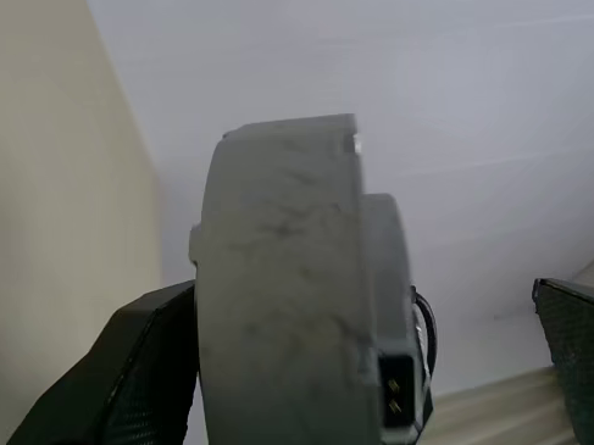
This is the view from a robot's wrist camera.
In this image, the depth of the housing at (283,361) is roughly 6.8 cm.
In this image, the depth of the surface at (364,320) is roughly 7.0 cm.
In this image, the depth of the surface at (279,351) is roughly 6.9 cm.
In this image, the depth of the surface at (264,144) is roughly 9.3 cm.
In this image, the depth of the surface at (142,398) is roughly 6.7 cm.
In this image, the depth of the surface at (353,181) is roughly 8.1 cm.
